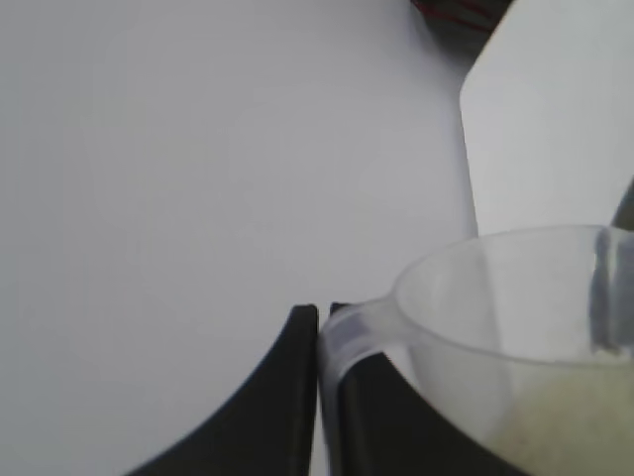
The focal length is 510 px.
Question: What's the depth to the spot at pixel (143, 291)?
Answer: 46.1 centimeters

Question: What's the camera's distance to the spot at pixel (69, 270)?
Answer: 45.2 centimeters

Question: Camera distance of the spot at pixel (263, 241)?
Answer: 51.4 centimeters

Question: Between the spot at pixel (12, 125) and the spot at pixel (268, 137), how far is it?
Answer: 25.3 centimeters

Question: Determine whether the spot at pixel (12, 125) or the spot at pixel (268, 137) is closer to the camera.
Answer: the spot at pixel (12, 125)

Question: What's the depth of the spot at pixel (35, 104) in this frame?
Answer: 51.5 centimeters

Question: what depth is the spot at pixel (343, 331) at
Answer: 10.3 centimeters

